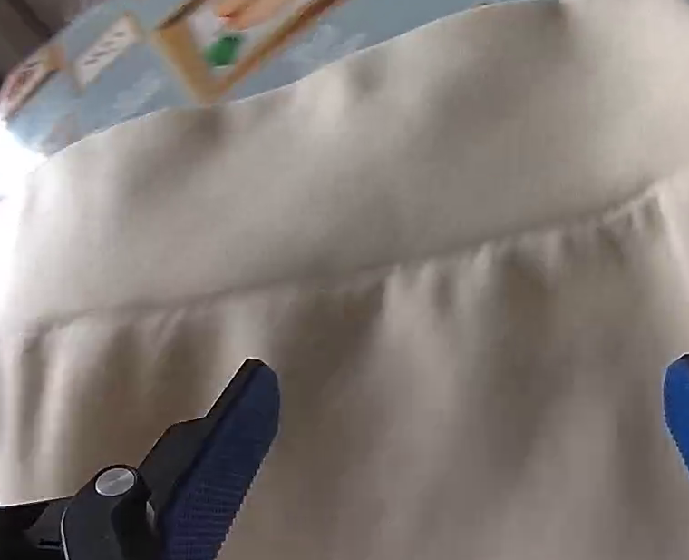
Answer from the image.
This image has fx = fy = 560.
1. At what distance from the camera does point column 30, row 62 appear?
44.5 centimetres.
2. At what distance from the camera does point column 143, row 500 appear?
7.4 centimetres.
3. At what distance from the camera does point column 629, row 380 appear?
11.8 centimetres.
4. At what distance from the camera does point column 44, row 281 appear?
21.8 centimetres.
5. At what distance from the camera does point column 636, row 333 appear?
12.2 centimetres.
6. At what distance from the camera does point column 193, row 235 appear?
19.3 centimetres.
